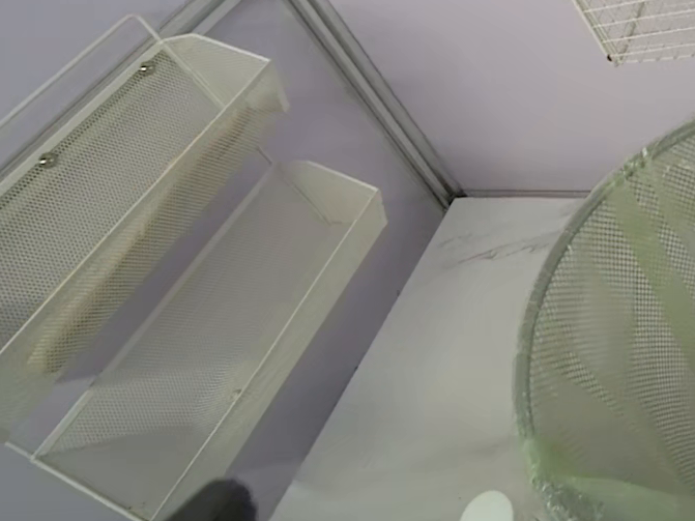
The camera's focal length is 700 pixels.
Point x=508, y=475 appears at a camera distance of 0.681 m.
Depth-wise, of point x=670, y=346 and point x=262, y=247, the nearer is point x=670, y=346.
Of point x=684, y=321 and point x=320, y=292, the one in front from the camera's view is point x=684, y=321.
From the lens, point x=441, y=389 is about 0.801 m away.
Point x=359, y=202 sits 0.790 m from the camera.
